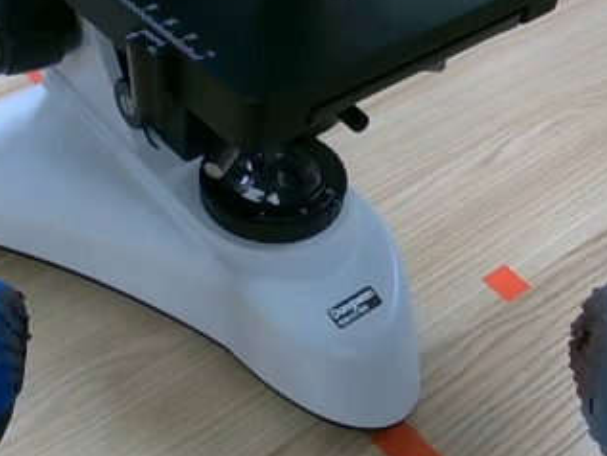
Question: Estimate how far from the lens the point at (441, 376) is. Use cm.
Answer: Roughly 36.9 cm.

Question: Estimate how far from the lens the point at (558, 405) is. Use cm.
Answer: Roughly 36.3 cm.

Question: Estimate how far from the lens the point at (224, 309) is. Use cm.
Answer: Roughly 32.9 cm.

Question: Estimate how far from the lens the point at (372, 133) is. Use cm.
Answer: Roughly 49.9 cm.

